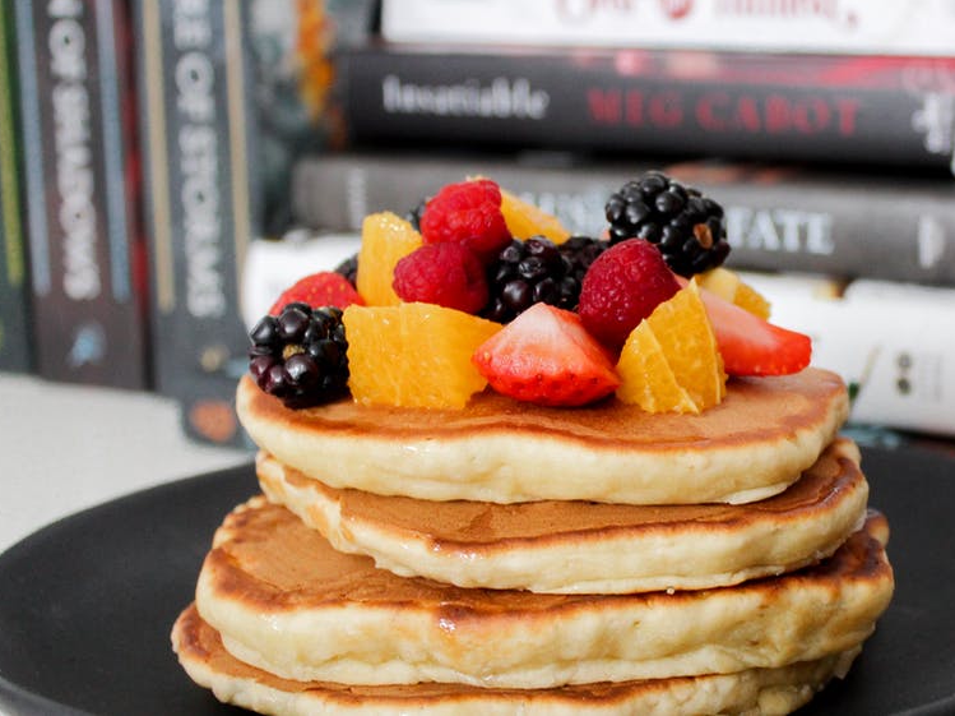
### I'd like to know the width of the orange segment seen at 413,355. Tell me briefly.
Just about 24 mm.

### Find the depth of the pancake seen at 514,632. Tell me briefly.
It's 515 mm away.

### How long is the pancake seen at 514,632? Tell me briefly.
Roughly 127 mm at its longest.

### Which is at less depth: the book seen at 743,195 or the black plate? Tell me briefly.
The closer one is the black plate.

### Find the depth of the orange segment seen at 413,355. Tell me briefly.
Estimated at 551 mm.

